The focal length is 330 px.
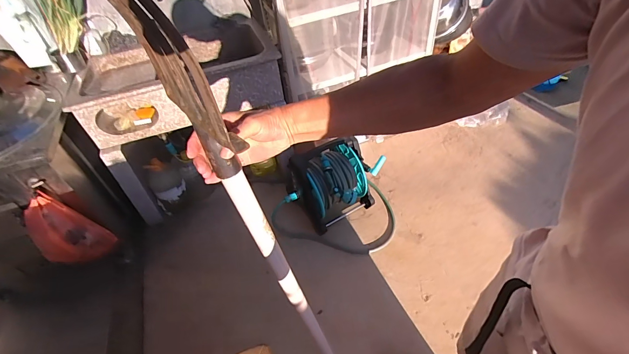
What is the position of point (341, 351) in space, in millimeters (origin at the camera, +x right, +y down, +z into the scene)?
(90, 585, 1090)

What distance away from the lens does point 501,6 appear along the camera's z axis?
293mm

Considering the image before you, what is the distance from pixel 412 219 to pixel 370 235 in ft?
0.673

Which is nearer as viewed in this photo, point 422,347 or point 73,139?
point 422,347

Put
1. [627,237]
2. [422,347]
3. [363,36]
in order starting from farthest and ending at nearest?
[363,36] > [422,347] > [627,237]

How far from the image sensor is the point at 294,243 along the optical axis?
1447 mm

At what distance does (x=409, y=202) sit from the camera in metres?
1.531

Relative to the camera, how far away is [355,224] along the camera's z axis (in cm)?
148.5

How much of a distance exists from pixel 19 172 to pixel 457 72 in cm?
133.8

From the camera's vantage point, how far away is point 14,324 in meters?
1.310

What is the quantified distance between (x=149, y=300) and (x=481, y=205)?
1498mm

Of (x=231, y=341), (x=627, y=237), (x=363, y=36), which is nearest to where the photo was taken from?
(x=627, y=237)

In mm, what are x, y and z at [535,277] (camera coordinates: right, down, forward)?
(252, 114, 371)

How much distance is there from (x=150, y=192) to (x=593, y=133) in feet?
5.337

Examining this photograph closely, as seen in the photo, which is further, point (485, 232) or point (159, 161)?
point (159, 161)

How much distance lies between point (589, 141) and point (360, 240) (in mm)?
1219

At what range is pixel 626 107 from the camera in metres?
0.212

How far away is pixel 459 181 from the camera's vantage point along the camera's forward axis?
62.39 inches

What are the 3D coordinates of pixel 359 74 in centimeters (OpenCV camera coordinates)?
(22.2, -51.1, 162.4)

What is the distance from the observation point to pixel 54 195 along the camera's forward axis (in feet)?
3.811

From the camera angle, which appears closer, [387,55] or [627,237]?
[627,237]

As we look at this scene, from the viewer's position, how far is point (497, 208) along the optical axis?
4.845 ft

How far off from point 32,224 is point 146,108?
595 millimetres
